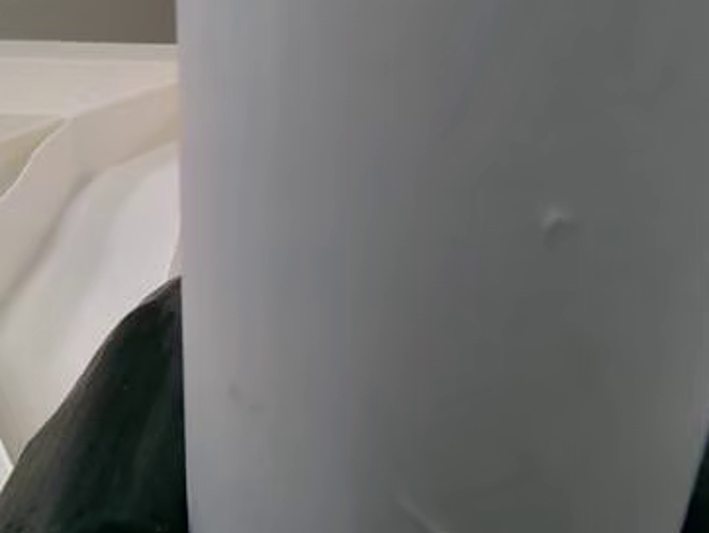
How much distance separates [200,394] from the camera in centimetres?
5.7

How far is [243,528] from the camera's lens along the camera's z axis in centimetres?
5.7

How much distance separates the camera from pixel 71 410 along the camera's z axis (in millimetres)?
66

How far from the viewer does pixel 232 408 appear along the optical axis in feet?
0.18

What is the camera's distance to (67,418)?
0.215 ft

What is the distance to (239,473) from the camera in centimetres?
5.6

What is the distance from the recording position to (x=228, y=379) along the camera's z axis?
0.06 metres

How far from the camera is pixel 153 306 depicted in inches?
2.99

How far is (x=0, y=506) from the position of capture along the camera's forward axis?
61mm
